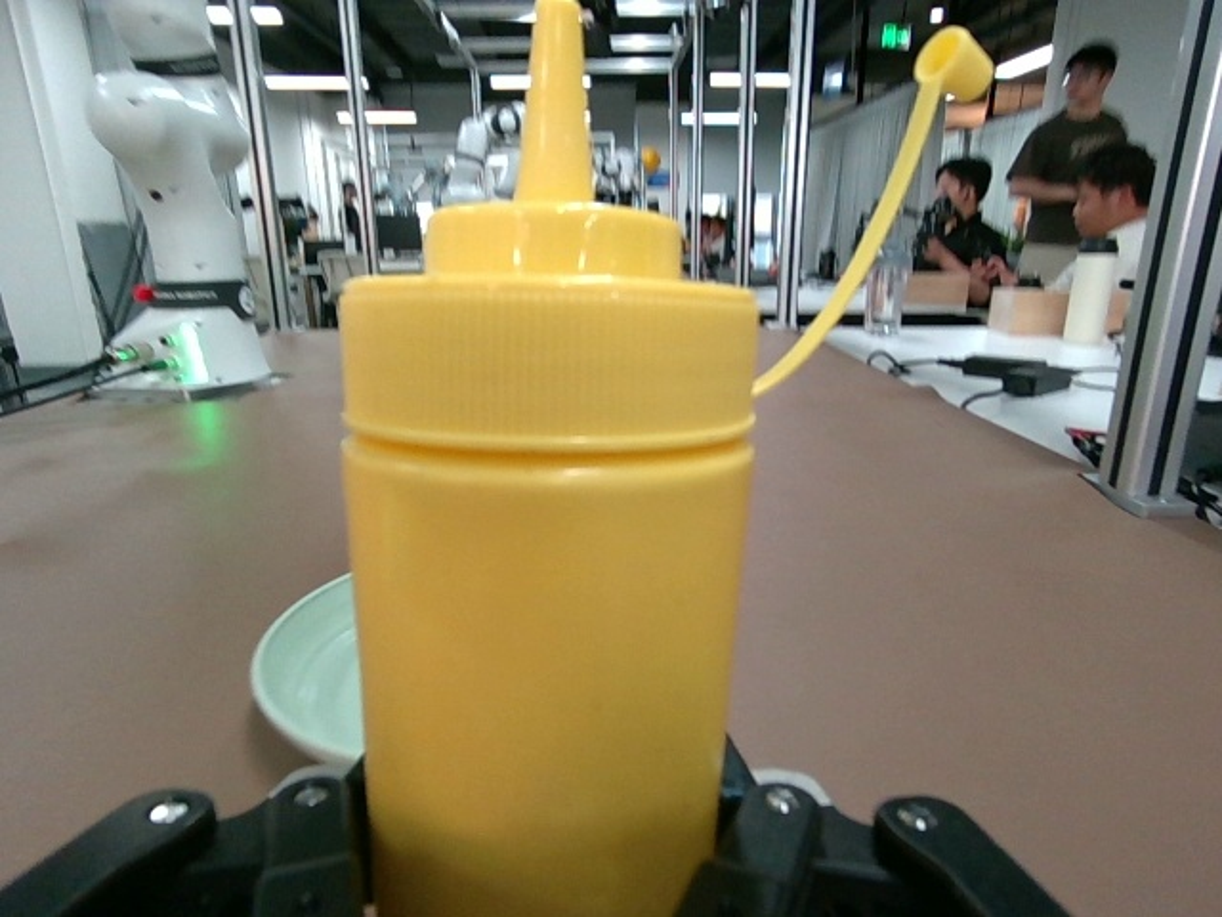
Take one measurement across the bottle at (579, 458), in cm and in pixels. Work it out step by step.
Physical span: about 4.9 cm
Edges: (344, 458), (751, 458)
Span in pixels = 751 - 344 = 407 px
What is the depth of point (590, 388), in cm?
7.8
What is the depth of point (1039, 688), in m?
0.339
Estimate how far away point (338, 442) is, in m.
0.759
